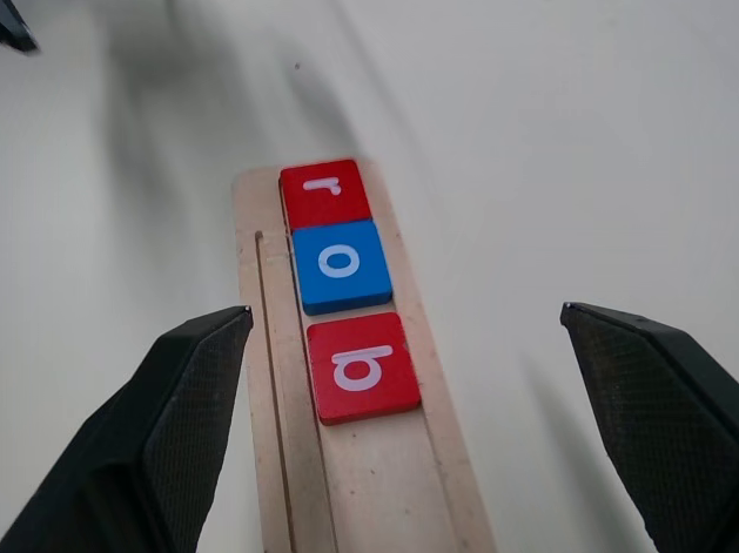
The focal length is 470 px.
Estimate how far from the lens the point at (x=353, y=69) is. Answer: 22.8 cm, roughly.
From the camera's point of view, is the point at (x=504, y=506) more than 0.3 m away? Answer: No.
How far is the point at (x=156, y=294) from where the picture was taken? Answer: Somewhere near 16.3 cm.
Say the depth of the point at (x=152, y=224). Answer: Looks like 17.6 cm.
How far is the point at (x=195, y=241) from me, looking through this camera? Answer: Maybe 17.3 cm.
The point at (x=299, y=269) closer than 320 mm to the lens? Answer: Yes.
